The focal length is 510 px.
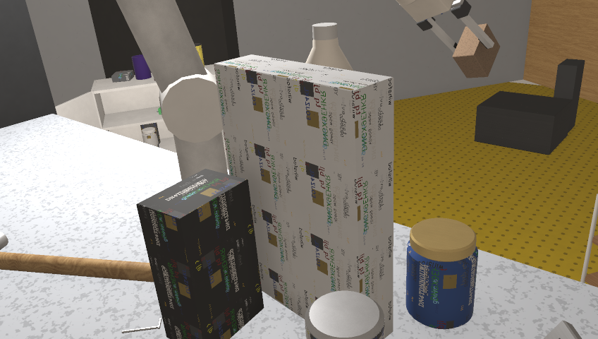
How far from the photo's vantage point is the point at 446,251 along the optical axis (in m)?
0.520

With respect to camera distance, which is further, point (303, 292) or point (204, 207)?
point (303, 292)

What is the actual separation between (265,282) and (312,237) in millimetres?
139

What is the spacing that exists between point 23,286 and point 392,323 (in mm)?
502

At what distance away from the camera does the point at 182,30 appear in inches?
28.30

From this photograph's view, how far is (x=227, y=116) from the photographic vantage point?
573mm

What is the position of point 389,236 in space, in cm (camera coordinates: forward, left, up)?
(51.0, -9.1, -6.8)

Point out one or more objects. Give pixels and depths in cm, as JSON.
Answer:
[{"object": "jar", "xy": [441, 272], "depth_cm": 52.7}, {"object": "hex key", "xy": [144, 328], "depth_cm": 59.7}, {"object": "box", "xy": [203, 256], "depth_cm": 51.3}]

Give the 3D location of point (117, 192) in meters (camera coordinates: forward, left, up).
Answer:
(0.955, 0.342, -0.043)

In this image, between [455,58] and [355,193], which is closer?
[355,193]

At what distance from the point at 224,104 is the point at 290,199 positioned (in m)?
0.133

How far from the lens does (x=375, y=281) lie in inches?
20.23

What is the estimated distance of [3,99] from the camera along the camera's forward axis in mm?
1377

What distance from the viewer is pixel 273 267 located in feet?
1.996

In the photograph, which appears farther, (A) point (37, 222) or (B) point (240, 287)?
(A) point (37, 222)

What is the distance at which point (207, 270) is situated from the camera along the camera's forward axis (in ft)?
1.712

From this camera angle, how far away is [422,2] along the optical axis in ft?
2.684

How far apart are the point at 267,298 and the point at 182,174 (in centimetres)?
27.7
